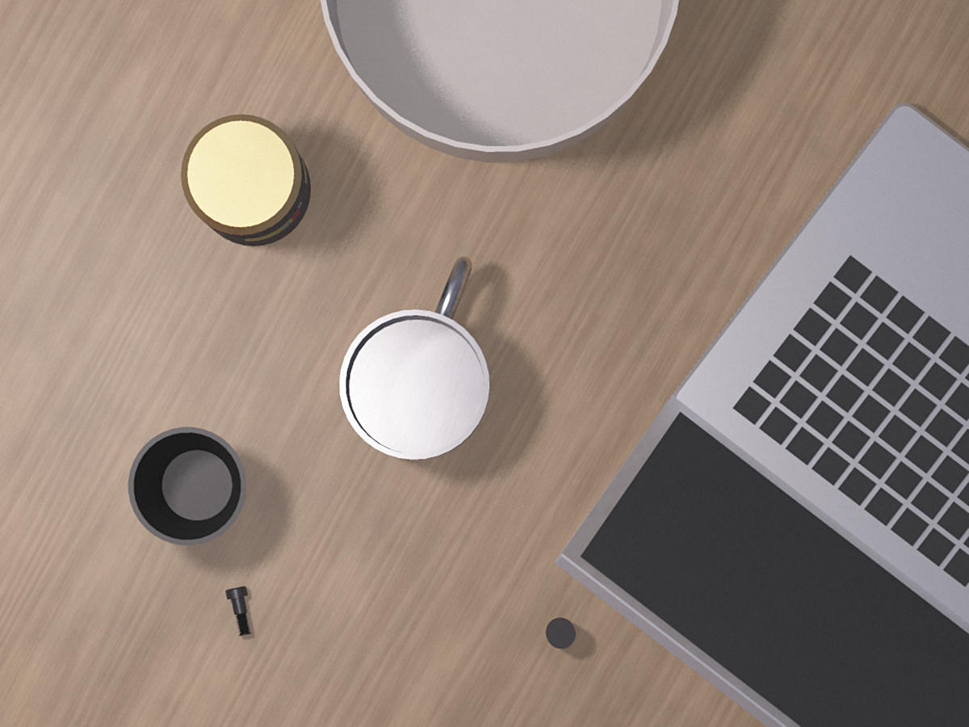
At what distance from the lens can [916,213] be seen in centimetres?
221.6

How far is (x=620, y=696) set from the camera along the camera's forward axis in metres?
2.221

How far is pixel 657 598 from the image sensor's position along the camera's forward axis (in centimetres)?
206.1

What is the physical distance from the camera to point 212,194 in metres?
2.106

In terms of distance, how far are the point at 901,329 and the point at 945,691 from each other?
0.213 meters

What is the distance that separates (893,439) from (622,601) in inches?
9.74

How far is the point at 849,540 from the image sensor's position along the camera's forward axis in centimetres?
220.5

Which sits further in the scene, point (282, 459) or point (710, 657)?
point (282, 459)

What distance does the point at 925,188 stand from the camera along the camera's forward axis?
87.25 inches

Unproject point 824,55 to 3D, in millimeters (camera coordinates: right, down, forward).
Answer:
(197, -178, 2230)

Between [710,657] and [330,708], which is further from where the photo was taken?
[330,708]

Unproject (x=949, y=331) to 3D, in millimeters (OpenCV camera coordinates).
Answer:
(267, -18, 2213)

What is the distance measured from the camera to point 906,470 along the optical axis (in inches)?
87.05

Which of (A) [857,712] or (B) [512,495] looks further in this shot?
(B) [512,495]

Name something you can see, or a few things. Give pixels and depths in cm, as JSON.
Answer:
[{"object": "cylinder", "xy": [560, 632], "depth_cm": 219.6}, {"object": "can", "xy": [245, 180], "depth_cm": 210.6}]

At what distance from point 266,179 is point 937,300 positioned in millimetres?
399

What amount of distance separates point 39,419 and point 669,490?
0.371 m

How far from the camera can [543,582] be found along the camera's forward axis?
87.50 inches
